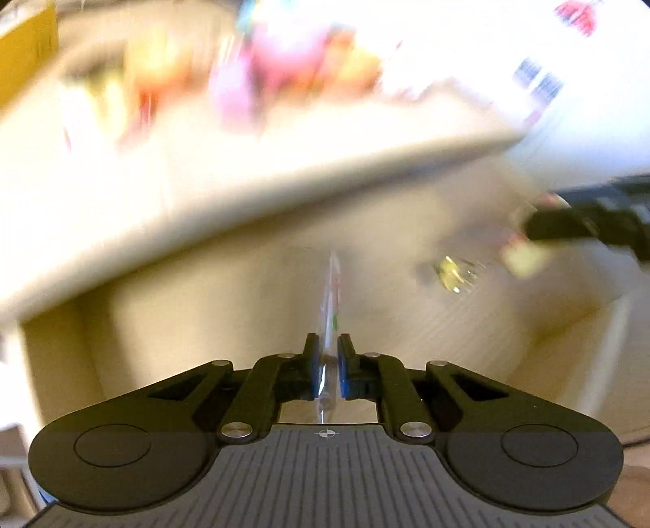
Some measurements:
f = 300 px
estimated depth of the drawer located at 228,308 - 226mm
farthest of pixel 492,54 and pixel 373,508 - pixel 492,54
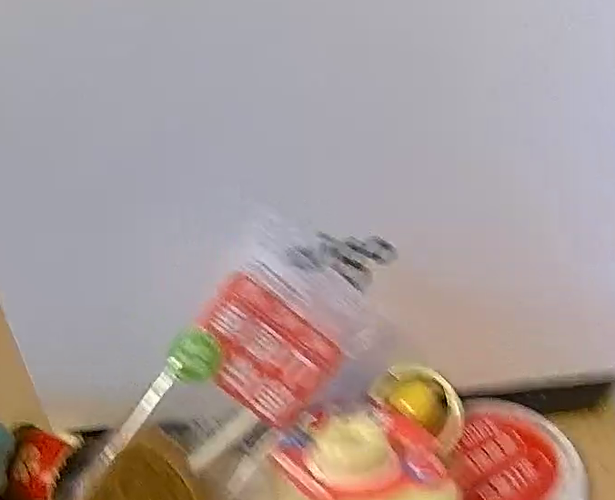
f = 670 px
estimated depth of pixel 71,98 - 172mm
